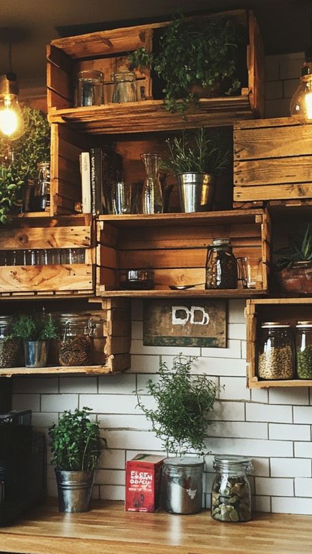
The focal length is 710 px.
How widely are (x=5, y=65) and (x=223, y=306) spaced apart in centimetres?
147

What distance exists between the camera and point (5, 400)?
3.22 meters

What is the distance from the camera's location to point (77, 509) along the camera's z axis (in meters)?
2.90

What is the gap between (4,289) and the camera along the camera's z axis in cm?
297

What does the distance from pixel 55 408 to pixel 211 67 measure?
165cm

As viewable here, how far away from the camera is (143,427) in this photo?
3111 mm

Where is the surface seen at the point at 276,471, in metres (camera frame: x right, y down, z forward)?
(0.50, 0.81, 2.94)

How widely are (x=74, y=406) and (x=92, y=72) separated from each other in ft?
4.82

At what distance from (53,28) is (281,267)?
1333mm

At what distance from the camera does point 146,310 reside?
10.3 feet

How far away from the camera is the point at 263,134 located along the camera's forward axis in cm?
274

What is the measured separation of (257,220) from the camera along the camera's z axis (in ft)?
8.91

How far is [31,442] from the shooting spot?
302cm

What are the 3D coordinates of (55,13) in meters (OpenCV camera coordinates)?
(-0.39, -1.01, 2.72)

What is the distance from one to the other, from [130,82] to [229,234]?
746mm

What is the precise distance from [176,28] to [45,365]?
1.46 m

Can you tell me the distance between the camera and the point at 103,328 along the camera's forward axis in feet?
9.90

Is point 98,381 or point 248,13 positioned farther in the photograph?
point 98,381

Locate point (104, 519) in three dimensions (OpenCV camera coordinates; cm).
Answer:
(-20, 97, 280)

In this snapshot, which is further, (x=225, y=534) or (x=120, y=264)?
(x=120, y=264)

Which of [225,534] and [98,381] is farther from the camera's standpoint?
[98,381]
